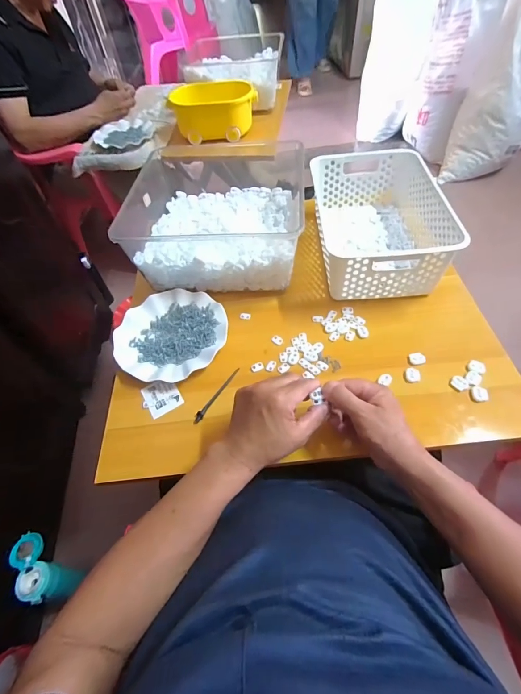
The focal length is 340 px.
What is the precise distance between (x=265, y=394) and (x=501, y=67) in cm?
181.1

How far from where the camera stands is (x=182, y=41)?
6.813 ft

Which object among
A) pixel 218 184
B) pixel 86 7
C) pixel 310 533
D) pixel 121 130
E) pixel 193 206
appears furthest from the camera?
pixel 86 7

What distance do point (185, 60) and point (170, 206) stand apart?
213.6 cm

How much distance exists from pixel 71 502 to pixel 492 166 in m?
2.08

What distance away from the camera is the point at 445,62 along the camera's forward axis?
1.53m

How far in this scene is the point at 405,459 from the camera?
363 millimetres

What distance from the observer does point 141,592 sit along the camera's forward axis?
1.055 ft

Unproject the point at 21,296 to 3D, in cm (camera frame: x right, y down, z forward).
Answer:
(-55.7, -11.8, 79.7)

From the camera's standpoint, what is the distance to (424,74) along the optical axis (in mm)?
1604

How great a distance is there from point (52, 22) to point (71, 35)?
9.3 cm

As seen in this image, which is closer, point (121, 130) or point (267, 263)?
point (267, 263)

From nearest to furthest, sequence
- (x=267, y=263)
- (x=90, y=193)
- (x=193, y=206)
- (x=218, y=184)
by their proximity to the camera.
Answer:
1. (x=267, y=263)
2. (x=193, y=206)
3. (x=90, y=193)
4. (x=218, y=184)

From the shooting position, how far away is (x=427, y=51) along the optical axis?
5.083 feet

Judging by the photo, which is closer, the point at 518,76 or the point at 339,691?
the point at 339,691

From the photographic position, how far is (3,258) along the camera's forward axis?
0.76m

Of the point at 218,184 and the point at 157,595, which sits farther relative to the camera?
the point at 218,184

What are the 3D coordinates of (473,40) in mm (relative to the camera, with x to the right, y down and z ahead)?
(901, -1300, 1454)

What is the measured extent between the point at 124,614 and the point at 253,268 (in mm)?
463

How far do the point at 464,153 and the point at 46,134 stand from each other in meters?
1.74

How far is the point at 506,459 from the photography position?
85.2 centimetres

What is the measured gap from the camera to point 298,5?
2.12 metres

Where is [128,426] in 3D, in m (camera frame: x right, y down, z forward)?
(-0.188, 0.113, 0.486)
